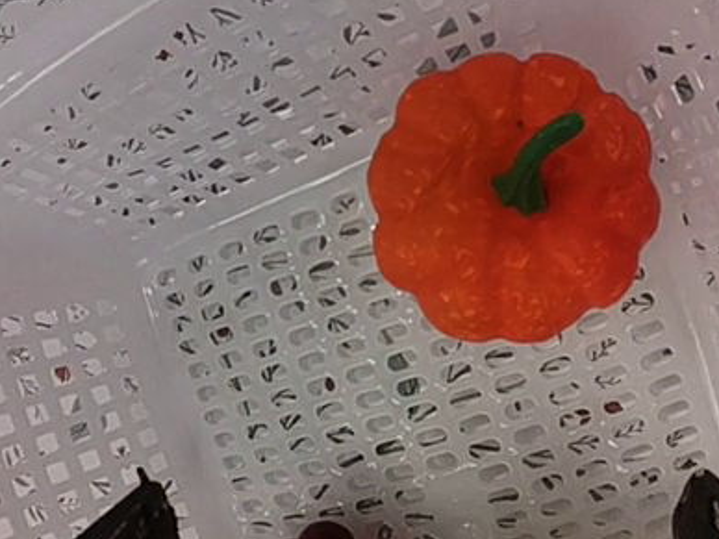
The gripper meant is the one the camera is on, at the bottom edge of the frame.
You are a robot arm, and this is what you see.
Taken left-right from the claw, the white perforated plastic basket seen at 126,276 is located 12cm left.
In camera coordinates, the white perforated plastic basket seen at 126,276 has a depth of 23cm.
